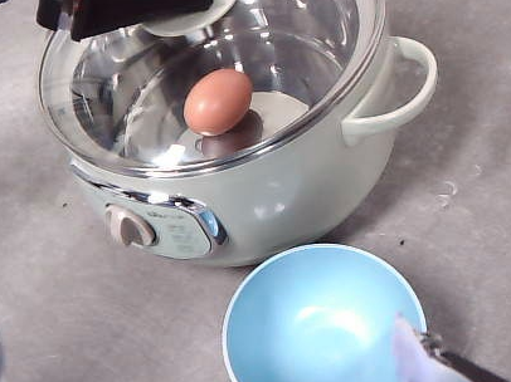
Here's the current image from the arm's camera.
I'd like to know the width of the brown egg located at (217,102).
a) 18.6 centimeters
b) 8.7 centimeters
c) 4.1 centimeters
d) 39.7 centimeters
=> c) 4.1 centimeters
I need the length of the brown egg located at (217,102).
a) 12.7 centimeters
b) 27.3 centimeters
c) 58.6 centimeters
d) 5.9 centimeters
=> d) 5.9 centimeters
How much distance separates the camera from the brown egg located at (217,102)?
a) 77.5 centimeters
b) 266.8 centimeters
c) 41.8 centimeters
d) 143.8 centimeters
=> c) 41.8 centimeters
